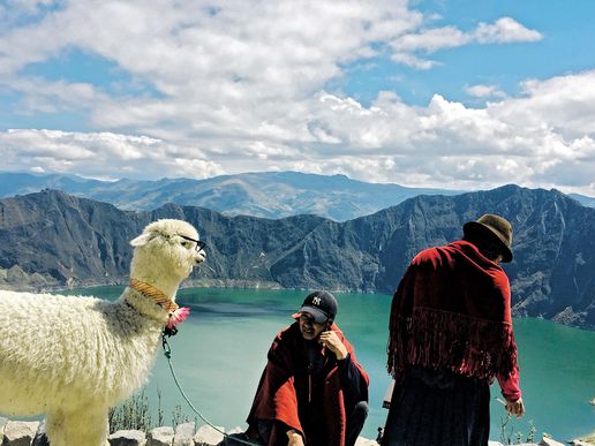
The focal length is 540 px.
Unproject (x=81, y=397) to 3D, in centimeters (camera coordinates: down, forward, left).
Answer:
(112, 342, 138)

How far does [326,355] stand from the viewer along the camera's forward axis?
3395mm

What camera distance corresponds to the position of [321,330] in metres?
3.32

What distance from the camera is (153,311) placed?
3.83 m

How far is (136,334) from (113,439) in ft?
4.43

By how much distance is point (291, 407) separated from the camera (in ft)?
10.5

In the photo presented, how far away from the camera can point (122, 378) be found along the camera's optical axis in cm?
358

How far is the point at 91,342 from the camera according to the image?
3.49 m

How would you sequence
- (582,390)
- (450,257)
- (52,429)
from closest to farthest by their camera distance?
(450,257) → (52,429) → (582,390)

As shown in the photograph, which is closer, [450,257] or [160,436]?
[450,257]

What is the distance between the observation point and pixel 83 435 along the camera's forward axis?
3.48 meters

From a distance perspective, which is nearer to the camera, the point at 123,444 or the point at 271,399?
the point at 271,399

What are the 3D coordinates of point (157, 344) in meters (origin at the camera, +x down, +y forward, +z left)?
(0.88, 3.89, 1.02)

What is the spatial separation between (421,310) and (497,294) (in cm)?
41

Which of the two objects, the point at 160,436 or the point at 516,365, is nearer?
the point at 516,365

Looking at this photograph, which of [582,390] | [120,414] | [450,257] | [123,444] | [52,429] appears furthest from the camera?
[582,390]

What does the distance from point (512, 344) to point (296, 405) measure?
1308 mm

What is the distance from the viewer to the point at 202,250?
4.00 meters

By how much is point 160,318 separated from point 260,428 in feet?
3.53

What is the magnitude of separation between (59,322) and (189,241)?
101 centimetres

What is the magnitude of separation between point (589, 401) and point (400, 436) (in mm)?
72260

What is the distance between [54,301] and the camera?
368cm

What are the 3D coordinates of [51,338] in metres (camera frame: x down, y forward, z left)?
(0.72, 3.35, 1.54)
